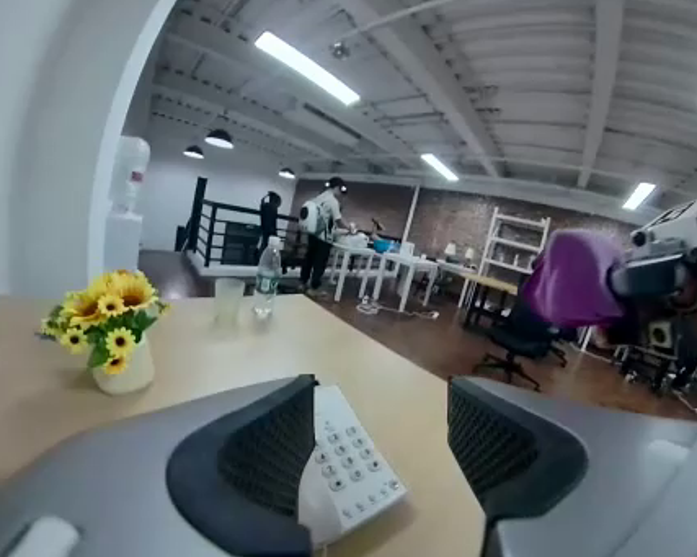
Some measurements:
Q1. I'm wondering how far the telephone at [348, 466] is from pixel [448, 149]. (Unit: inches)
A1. Roughly 200.0 in.

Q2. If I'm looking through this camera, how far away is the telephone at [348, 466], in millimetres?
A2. Around 280 mm.

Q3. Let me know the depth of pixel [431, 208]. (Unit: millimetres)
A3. The camera is 5431 mm from pixel [431, 208].

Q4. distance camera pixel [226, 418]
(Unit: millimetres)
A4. Its depth is about 58 mm.

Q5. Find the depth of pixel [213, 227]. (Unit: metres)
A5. About 3.174 m.

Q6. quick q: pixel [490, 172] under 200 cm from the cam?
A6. No

